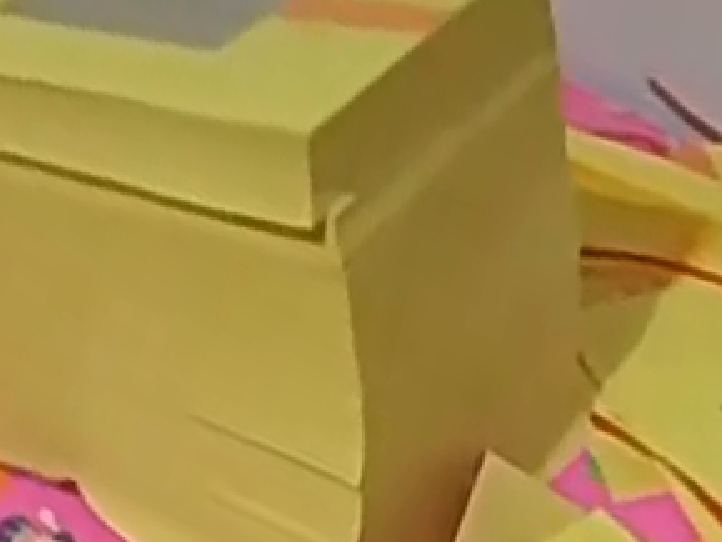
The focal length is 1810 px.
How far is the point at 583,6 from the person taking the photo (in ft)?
3.436

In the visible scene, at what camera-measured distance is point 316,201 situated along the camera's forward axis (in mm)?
567

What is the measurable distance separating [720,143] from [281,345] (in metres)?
0.380

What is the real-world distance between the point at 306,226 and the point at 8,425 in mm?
193

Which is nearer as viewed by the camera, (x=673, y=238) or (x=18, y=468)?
(x=18, y=468)

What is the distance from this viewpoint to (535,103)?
27.50 inches

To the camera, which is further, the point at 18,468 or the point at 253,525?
the point at 18,468

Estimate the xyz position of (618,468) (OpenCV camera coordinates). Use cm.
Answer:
(10.1, 7.7, 70.9)

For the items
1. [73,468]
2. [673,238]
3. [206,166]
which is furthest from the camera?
[673,238]

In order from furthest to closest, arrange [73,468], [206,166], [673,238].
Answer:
1. [673,238]
2. [73,468]
3. [206,166]

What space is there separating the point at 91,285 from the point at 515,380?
23.7 cm

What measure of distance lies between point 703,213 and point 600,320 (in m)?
0.083

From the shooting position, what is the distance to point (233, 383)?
0.614 meters

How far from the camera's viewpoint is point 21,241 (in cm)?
64.2

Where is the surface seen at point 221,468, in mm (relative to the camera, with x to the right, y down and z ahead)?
(-49, 69, 632)

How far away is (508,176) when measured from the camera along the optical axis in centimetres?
71.0

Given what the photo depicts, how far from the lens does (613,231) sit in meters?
0.812

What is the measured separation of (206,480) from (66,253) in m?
0.093

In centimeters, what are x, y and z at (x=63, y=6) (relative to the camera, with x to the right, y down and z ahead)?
(-12.3, -10.9, 75.0)

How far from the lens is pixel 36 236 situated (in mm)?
636

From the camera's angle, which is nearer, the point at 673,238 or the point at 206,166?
the point at 206,166

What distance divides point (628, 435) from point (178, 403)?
0.613 feet

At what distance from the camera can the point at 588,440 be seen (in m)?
0.730
